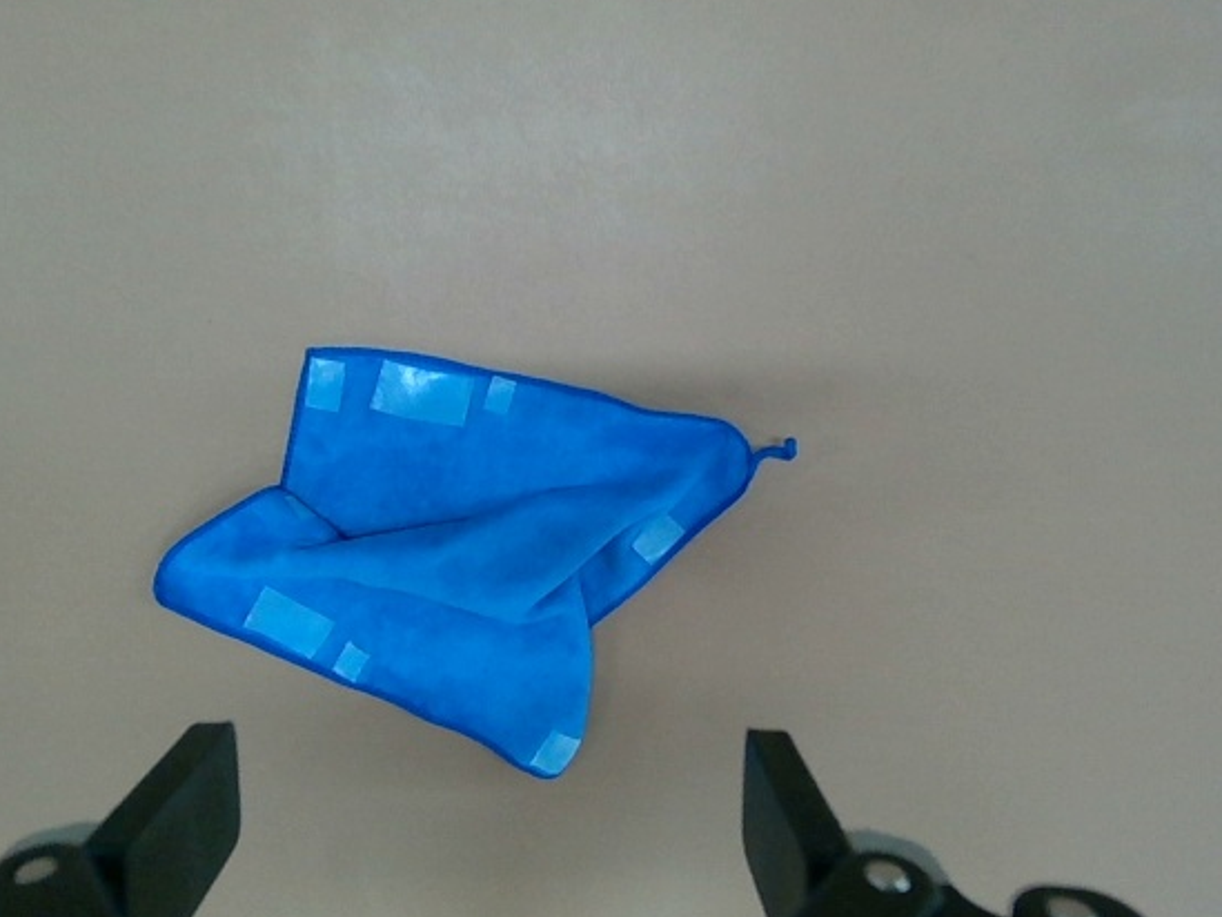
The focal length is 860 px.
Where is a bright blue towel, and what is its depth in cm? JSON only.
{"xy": [464, 513], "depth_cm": 52.5}
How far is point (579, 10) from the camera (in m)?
0.469
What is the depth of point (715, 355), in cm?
51.0
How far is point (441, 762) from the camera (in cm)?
56.1
